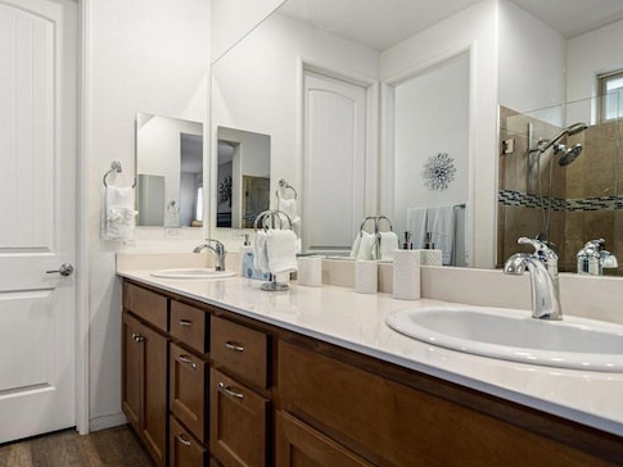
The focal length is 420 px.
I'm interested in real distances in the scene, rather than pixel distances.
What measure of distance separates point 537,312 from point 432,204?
518 millimetres

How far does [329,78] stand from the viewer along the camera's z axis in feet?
5.81

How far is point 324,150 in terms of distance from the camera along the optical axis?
180 cm

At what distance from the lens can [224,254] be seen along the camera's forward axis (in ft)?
7.53

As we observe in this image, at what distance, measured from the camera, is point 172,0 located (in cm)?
245

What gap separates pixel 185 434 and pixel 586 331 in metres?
1.19

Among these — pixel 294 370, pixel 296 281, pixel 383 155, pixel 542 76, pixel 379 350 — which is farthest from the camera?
pixel 296 281

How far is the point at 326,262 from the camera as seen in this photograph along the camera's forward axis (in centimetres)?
175

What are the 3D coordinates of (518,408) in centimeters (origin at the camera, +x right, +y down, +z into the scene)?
(25, 22, 53)

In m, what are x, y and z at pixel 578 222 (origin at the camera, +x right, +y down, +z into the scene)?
(0.63, -0.02, 1.05)

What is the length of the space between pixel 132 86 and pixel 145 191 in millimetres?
579

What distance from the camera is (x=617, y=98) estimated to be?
3.30 ft

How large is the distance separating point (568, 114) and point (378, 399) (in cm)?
84

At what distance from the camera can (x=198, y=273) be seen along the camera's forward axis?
222 centimetres

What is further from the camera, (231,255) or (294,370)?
(231,255)

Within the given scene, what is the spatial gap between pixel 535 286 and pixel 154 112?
2134mm

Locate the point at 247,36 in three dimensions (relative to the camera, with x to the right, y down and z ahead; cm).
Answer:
(-35, -105, 227)

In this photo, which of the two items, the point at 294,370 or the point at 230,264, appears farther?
the point at 230,264

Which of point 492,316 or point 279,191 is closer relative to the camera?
point 492,316

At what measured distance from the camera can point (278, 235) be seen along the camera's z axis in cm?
153

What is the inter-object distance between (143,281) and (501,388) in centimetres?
160

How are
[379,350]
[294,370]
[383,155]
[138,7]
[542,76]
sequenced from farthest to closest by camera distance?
1. [138,7]
2. [383,155]
3. [542,76]
4. [294,370]
5. [379,350]

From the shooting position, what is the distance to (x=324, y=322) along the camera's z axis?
927mm
